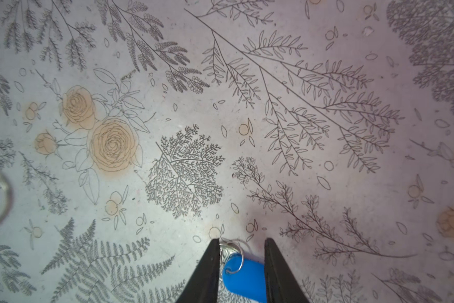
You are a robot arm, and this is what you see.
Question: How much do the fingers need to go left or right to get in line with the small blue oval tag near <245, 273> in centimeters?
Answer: 0.3 to the right

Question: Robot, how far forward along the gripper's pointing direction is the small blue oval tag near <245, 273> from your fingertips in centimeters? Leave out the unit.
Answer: 0.7

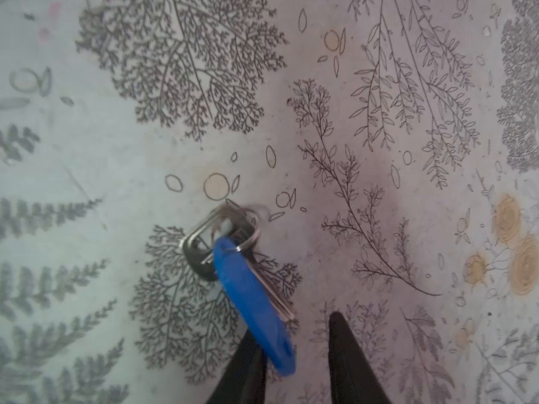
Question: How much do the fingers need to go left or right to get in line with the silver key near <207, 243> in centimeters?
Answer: 3.1 to the left

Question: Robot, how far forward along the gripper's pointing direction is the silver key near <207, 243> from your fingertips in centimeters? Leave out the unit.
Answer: 1.1

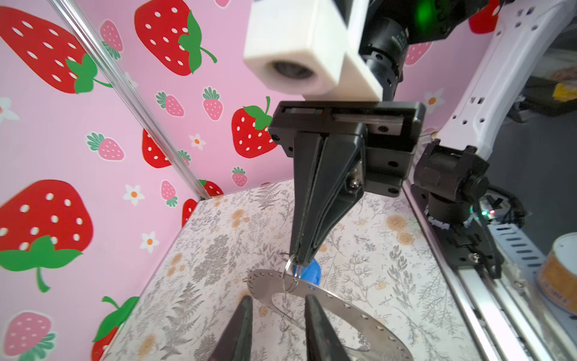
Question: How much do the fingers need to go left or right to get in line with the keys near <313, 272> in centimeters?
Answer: 2.6 to the right

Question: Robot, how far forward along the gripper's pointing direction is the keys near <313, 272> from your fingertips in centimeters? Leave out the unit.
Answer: 4.5

